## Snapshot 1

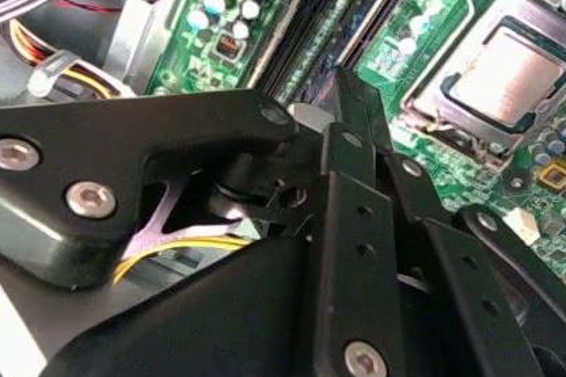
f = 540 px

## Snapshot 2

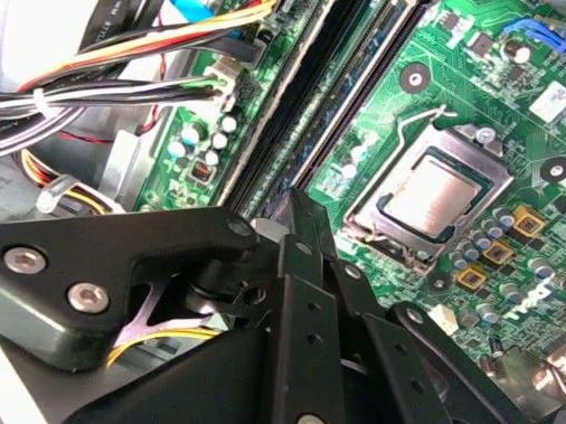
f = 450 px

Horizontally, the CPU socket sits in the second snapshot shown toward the right.
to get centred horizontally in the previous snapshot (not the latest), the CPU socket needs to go left.
